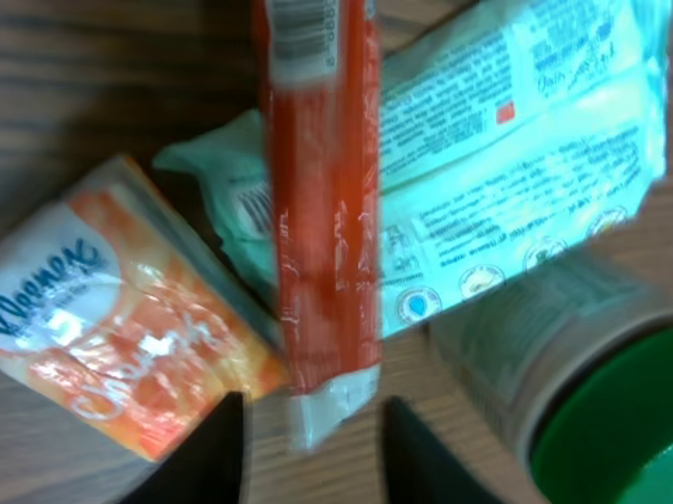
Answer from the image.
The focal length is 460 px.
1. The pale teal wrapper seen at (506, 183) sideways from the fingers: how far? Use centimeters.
right: 5.0 cm
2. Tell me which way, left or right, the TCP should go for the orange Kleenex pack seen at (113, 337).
left
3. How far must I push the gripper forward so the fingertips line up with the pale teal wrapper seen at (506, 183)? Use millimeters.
46 mm
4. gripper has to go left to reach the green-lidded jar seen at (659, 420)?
no
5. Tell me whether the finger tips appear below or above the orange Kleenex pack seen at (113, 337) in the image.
below
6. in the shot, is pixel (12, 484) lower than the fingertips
yes
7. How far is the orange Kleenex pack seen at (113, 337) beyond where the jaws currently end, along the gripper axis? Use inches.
0.6 in
